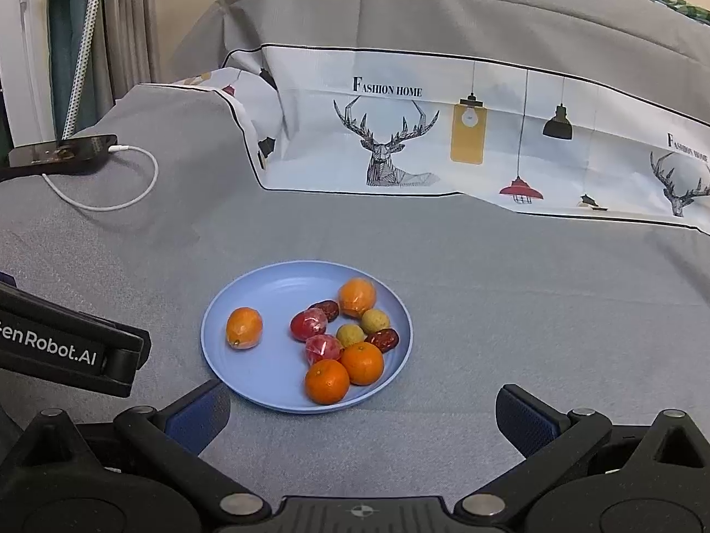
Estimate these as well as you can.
### Which image half, right or left, should the arm drop a lid in so it shares a side with the part of the gray bed cover located at column 628, row 320? Answer in JSON.
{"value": "right"}

### If you read the photo like a line of Hebrew text, does the gray bed cover located at column 628, row 320 come before or after the middle? Answer in JSON.
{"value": "before"}

